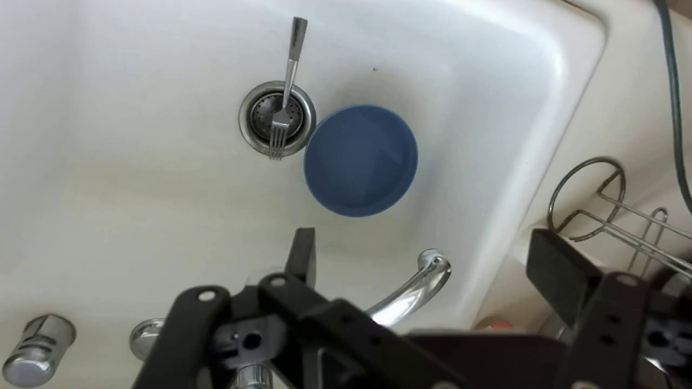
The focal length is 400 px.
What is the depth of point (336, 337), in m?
0.09
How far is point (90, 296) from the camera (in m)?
0.43
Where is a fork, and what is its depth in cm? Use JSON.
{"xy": [282, 118], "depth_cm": 59.4}
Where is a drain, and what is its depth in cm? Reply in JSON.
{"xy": [260, 106], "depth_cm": 57.7}
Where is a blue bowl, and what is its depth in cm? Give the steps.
Position in the image: (361, 149)
Edge pixels: (304, 161), (417, 161)
Span in pixels = 417 - 304 = 113 px
True span ≈ 16.9 cm
Distance = focal length · true span / span in pixels = 400 · 16.9 / 113 = 59.8 cm
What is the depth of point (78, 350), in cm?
43.3
